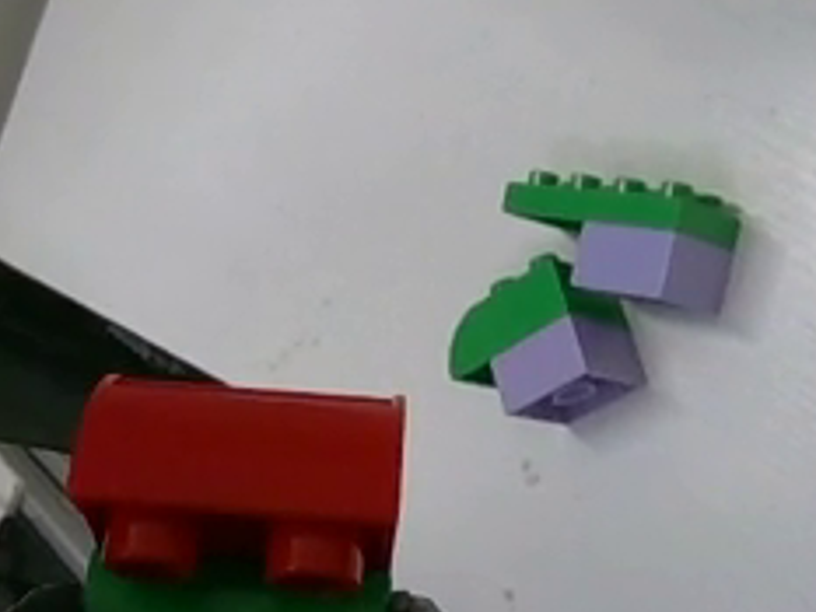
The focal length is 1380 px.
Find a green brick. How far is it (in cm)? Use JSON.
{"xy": [551, 197], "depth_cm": 41.2}
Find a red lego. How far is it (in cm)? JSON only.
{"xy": [187, 473], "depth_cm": 13.1}
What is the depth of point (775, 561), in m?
0.382
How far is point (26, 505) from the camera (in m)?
0.659
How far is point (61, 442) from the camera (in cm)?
18.1
